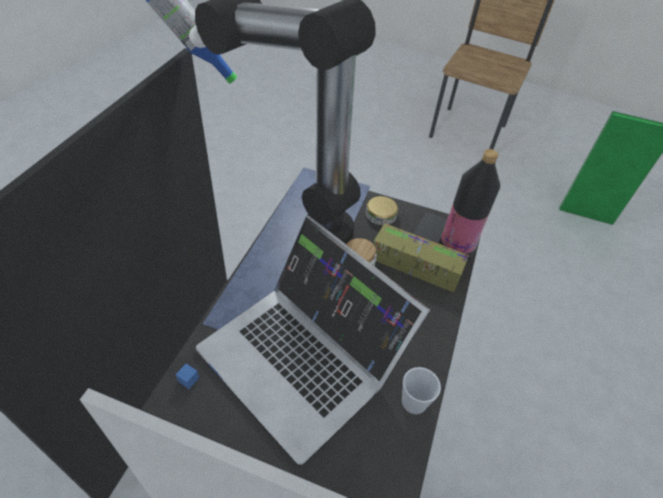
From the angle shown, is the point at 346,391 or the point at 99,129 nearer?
the point at 346,391

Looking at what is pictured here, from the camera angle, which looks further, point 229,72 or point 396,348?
point 229,72

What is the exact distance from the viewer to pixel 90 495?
1.511 m

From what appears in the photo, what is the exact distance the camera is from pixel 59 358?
3.856 ft

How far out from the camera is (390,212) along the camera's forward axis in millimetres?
1302

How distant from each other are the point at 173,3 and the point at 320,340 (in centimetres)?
84.8

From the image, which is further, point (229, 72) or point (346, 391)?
point (229, 72)

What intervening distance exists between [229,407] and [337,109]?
0.625 meters

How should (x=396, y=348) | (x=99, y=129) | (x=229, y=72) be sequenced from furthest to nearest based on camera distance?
(x=229, y=72) > (x=99, y=129) > (x=396, y=348)

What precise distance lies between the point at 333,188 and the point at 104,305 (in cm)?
68.2

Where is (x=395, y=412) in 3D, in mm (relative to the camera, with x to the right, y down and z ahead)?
(127, 322, 968)

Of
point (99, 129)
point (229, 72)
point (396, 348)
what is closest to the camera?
point (396, 348)

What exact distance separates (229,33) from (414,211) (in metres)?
0.671

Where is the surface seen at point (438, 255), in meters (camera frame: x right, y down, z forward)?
(0.255, 0.015, 1.163)

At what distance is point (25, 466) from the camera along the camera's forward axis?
1680 millimetres

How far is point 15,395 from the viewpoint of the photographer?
3.523ft

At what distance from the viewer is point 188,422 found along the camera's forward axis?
929 mm

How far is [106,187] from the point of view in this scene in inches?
45.32

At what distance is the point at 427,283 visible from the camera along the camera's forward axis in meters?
1.191

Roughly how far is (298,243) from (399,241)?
0.862 ft

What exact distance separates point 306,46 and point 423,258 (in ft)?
1.757

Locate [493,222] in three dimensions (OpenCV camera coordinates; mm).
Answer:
(873, -145, 2639)

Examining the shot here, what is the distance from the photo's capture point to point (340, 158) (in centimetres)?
106.9
